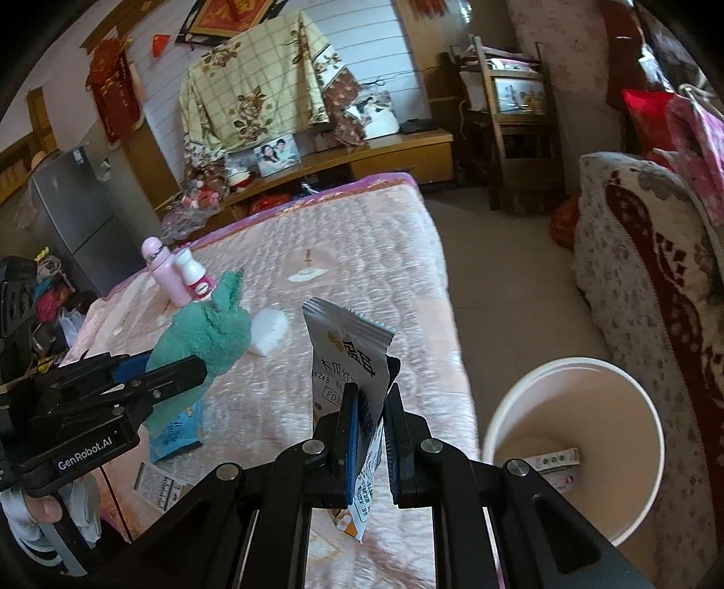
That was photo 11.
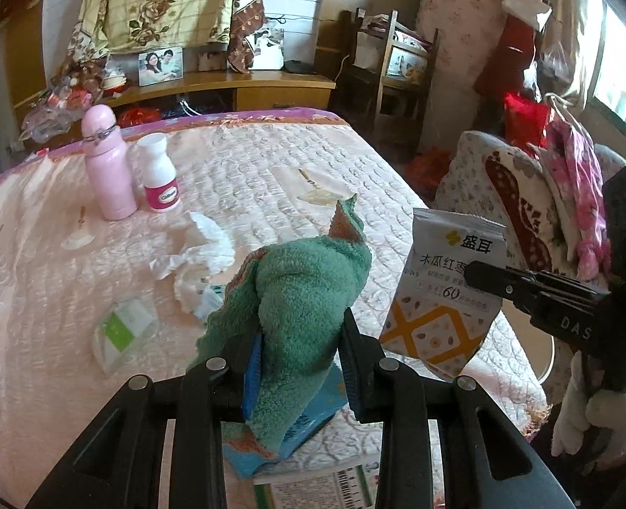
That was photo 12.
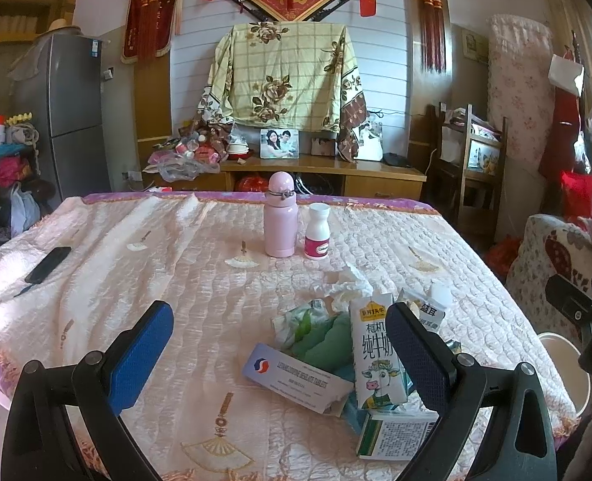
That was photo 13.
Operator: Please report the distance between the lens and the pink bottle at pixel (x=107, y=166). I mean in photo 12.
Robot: ~24.3 centimeters
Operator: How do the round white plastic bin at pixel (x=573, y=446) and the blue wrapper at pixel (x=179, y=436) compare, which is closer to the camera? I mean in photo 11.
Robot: The blue wrapper
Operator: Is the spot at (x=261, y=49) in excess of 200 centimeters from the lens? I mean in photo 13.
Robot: No
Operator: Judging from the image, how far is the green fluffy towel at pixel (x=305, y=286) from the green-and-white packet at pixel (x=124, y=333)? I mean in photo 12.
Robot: ~20.3 centimeters
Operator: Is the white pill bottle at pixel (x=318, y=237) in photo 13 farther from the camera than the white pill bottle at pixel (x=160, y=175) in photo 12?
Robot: Yes
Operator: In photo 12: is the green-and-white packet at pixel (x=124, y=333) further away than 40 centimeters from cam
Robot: No
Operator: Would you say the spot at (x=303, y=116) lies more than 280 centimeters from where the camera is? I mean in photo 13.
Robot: No
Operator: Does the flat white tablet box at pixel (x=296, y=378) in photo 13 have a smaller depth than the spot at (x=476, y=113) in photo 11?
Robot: Yes
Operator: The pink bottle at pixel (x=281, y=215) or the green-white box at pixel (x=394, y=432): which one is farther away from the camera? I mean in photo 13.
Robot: The pink bottle
